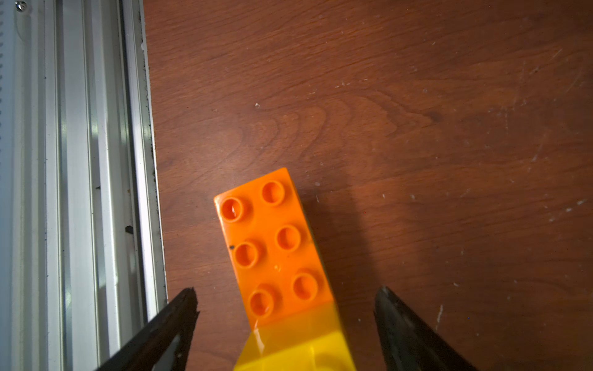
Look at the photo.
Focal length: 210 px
> what is distance of the orange toy block at (272, 244) to the camera
Tell me briefly.
I'd say 7.9 centimetres.
> how far is the orange toy block at (272, 244) off the gripper centerline, left or right? Tell me briefly.
Just about 0.6 centimetres left.
> Q: Based on the wrist camera image, which vertical direction must the end effector shift to point directly at the orange toy block at (272, 244)? Tell me briefly.
Go up.
